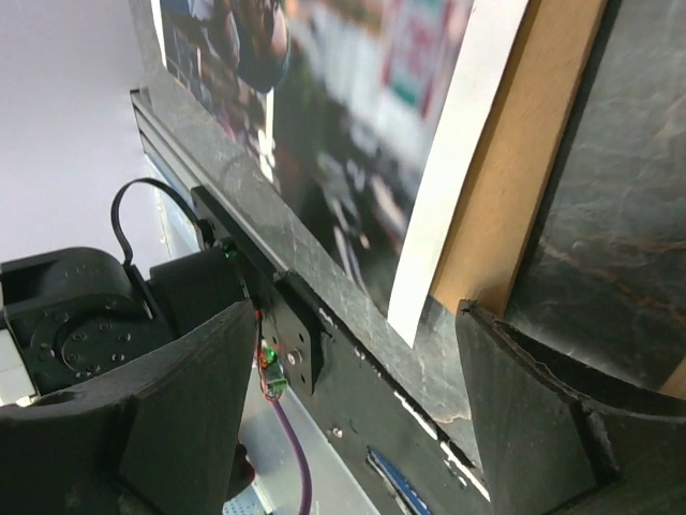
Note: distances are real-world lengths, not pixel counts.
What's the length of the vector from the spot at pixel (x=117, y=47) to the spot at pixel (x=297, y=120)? About 40.6 cm.
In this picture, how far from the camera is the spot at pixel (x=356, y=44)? About 15.8 cm.
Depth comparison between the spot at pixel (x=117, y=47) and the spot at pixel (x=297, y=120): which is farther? The spot at pixel (x=117, y=47).
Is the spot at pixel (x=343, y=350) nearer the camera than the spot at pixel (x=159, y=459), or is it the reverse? The spot at pixel (x=159, y=459).
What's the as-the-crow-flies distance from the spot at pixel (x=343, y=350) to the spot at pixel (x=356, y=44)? About 16.2 cm.
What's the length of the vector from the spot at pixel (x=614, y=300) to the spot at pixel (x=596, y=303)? About 0.5 cm.
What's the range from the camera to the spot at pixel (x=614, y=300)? About 11.1 cm.
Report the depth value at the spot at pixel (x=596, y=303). About 11.5 cm.
